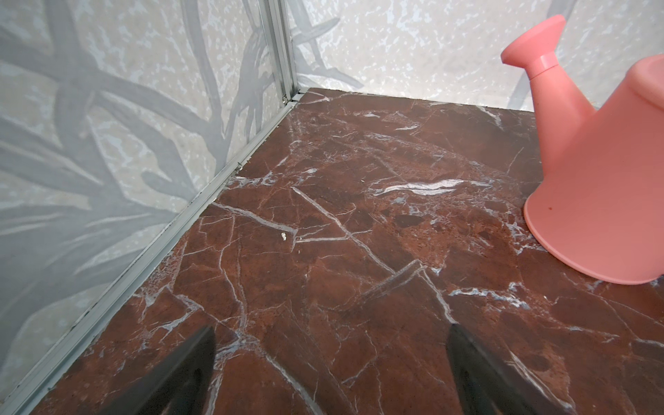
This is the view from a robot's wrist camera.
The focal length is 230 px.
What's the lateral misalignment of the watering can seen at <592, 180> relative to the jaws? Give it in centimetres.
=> Right: 17.6 cm
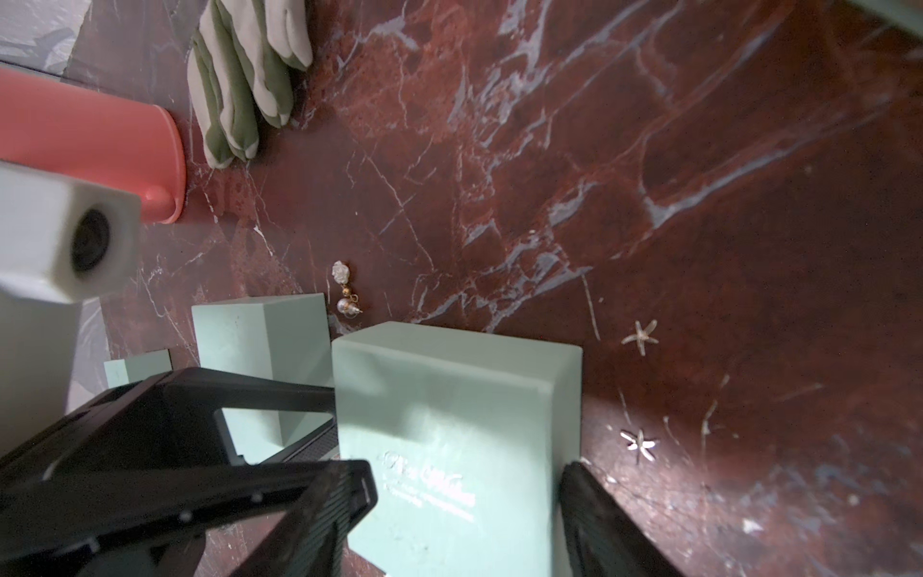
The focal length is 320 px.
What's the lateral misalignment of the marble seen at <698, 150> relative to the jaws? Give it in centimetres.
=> Right: 6.9 cm
